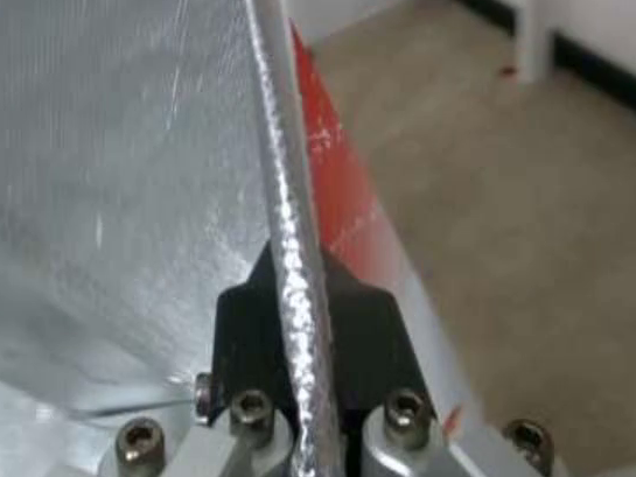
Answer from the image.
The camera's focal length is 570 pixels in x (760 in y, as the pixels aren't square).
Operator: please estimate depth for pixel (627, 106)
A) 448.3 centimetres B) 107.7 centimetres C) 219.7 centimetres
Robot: B) 107.7 centimetres
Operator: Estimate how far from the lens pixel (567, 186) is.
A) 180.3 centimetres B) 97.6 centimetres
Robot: B) 97.6 centimetres
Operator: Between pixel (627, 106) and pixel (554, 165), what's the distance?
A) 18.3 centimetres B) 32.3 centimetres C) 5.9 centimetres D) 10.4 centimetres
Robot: A) 18.3 centimetres
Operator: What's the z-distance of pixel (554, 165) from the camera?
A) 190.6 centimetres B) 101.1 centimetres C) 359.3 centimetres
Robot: B) 101.1 centimetres
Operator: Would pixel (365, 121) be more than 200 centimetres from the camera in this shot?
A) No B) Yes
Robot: A) No
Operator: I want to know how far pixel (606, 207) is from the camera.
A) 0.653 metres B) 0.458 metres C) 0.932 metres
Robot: C) 0.932 metres
